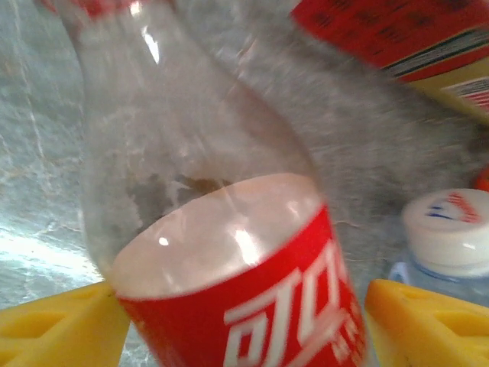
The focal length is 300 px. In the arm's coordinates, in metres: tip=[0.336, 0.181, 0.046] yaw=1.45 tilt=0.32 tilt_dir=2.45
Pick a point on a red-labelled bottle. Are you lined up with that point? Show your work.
Red-labelled bottle: pixel (229, 260)
Spot straight below the gripper: (248, 293)
Gap right in the picture ≈ -0.009 m
Gap up in the picture ≈ 0.022 m
Picture right, in the arm's axes = (cos(yaw), sin(yaw)) = (cos(1.45), sin(1.45)) = (0.121, 0.993)
Picture up, in the arm's axes = (-sin(yaw), cos(yaw)) = (-0.993, 0.121)
Move = gap right * picture right + gap up * picture up = -0.009 * (0.121, 0.993) + 0.022 * (-0.993, 0.121) = (-0.023, -0.006) m
Goal = tip + move = (0.336, 0.181) + (-0.023, -0.006) = (0.313, 0.175) m
Distance to move = sqrt((-0.023)^2 + (-0.006)^2) = 0.024 m
Lined up (within 0.02 m)? 0.024 >= 0.02, so no
